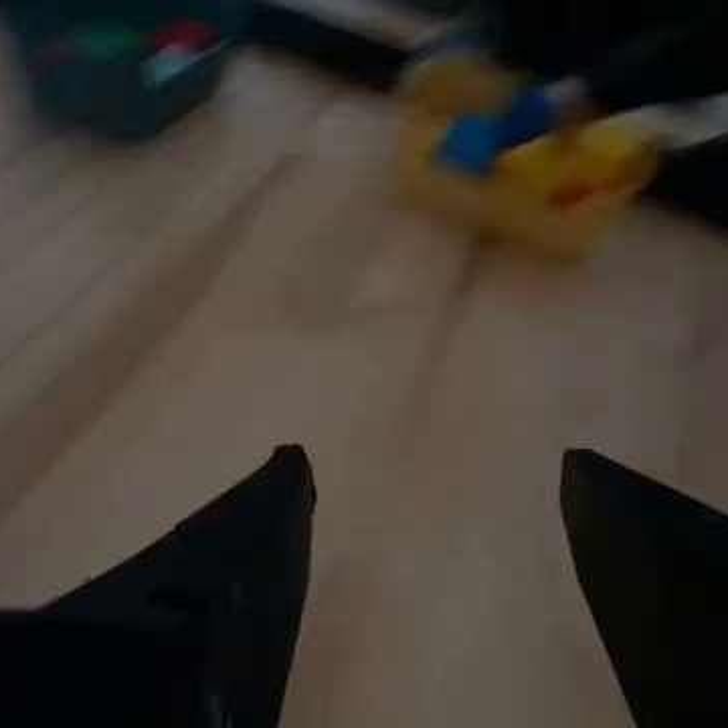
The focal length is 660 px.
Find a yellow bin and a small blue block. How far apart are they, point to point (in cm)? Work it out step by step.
Yellow bin: at (456, 83), depth ≈ 43.2 cm
Small blue block: at (470, 148), depth ≈ 38.8 cm
Gap in the image plane ≈ 5.8 cm
Depth gap = 43.2 − 38.8 = 4.4 cm
Straight-line distance = √(gap in the image plane² + depth gap²) = √(5.8² + 4.4²) = 7.3 cm
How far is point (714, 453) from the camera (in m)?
0.33
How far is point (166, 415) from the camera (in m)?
0.27
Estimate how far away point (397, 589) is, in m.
0.24
